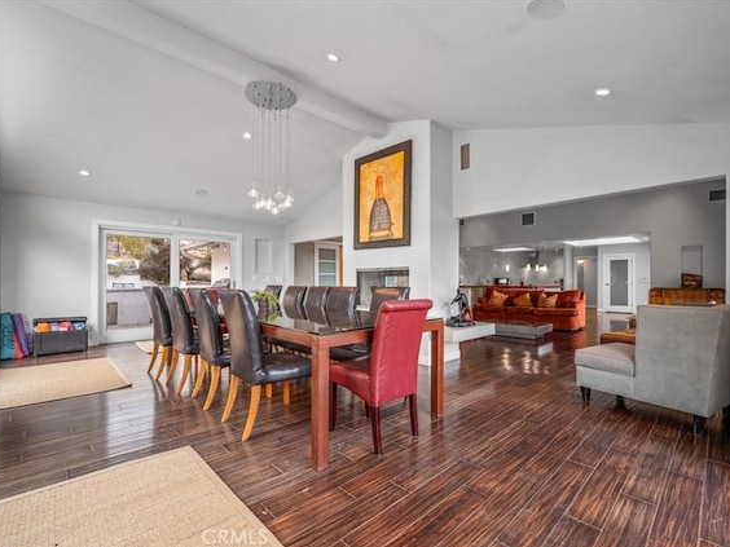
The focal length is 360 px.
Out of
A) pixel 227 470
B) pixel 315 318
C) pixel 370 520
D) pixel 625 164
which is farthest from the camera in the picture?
pixel 625 164

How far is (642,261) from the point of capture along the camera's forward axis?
10.9 metres

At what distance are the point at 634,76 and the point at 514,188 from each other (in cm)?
216

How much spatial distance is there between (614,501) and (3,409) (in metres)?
4.50

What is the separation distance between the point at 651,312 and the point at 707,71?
5.51ft

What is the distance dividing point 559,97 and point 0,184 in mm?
7307

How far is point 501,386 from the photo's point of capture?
3.84 meters

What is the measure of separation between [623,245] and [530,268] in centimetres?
339

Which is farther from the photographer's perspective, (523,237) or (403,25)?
(523,237)

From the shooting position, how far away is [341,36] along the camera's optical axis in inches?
114

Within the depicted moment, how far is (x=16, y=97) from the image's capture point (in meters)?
3.75

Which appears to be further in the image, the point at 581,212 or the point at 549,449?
the point at 581,212

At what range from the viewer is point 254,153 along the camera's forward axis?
5.58m

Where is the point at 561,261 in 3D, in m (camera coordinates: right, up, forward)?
(7.18, 0.43, 13.54)

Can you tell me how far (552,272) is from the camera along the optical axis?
545 inches

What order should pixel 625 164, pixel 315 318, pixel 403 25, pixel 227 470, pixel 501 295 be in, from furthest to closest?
pixel 501 295 > pixel 625 164 > pixel 315 318 > pixel 403 25 > pixel 227 470

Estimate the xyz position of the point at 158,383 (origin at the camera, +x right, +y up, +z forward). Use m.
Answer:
(-2.21, -1.17, 3.84)

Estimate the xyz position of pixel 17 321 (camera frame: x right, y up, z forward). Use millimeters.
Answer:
(-5020, -690, 5137)

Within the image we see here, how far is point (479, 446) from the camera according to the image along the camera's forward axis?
96.4 inches

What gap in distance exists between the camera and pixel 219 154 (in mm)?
5457

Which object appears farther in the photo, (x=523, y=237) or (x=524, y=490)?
(x=523, y=237)

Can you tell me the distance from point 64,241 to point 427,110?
5994 millimetres

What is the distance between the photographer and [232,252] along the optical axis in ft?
25.8
